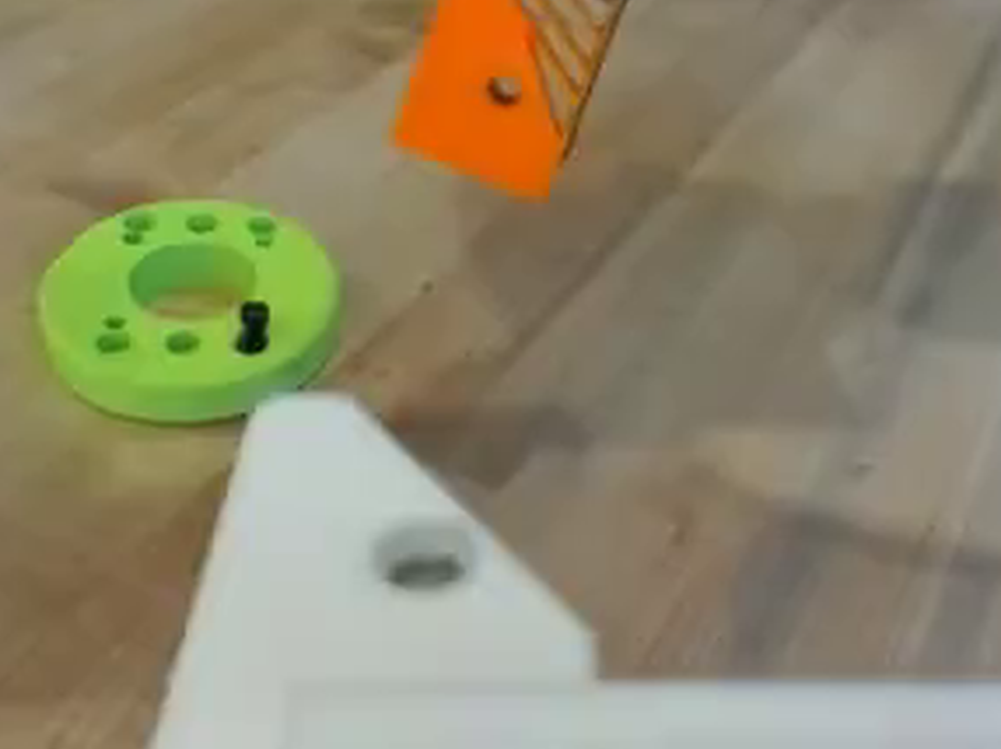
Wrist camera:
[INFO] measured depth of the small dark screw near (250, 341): 37.2 cm
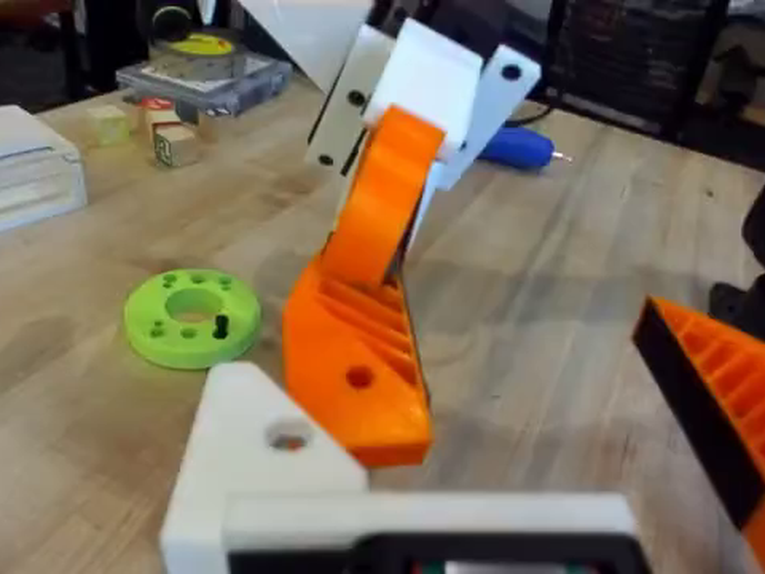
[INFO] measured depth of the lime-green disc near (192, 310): 41.3 cm
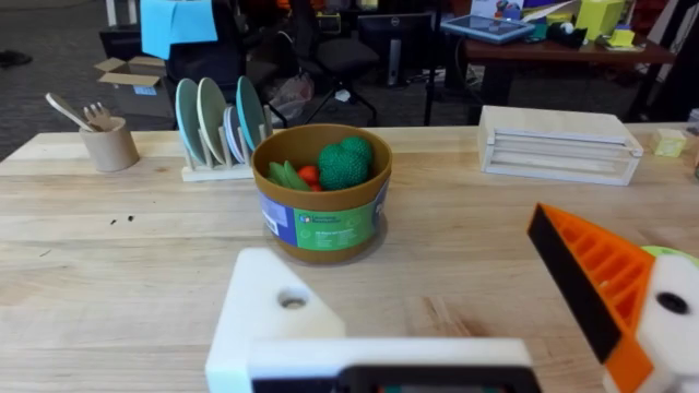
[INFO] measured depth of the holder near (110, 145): 54.1 cm
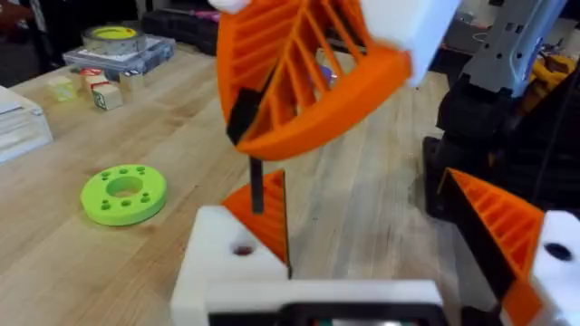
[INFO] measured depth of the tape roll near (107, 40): 62.0 cm
